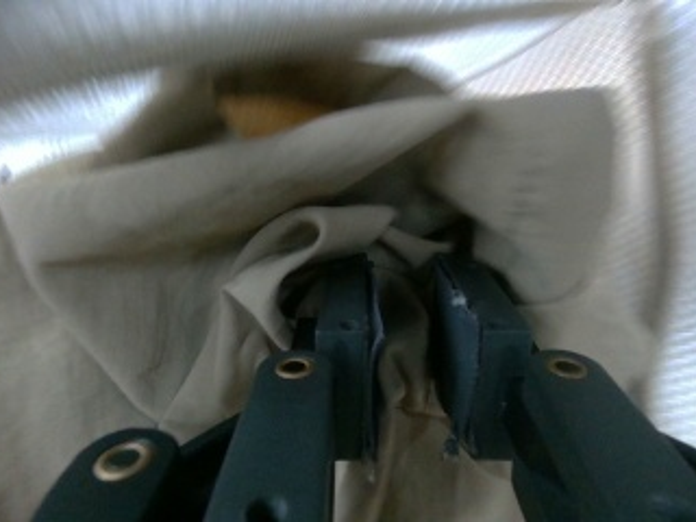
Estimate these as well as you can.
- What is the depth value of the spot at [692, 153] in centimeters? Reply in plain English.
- It's about 17.8 centimeters away.
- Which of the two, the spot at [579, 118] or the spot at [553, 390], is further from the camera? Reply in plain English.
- The spot at [579, 118] is further away.
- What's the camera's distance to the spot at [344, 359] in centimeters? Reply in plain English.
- Roughly 7.4 centimeters.
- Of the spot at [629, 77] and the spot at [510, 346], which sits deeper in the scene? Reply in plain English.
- The more distant is the spot at [629, 77].
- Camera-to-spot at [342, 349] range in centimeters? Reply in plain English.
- 7.4 centimeters from the camera.
